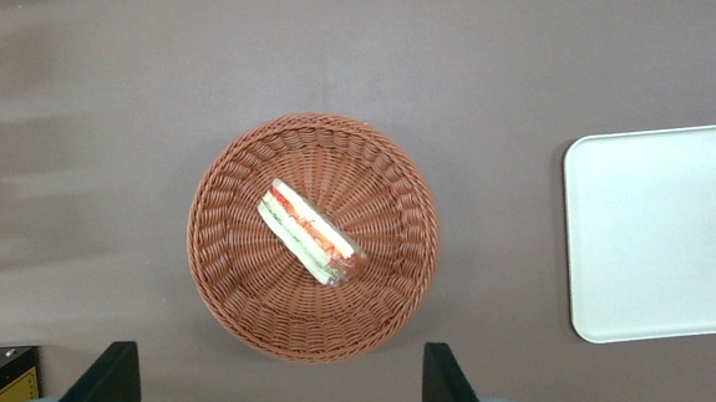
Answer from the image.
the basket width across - 29.1cm
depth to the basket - 59.7cm
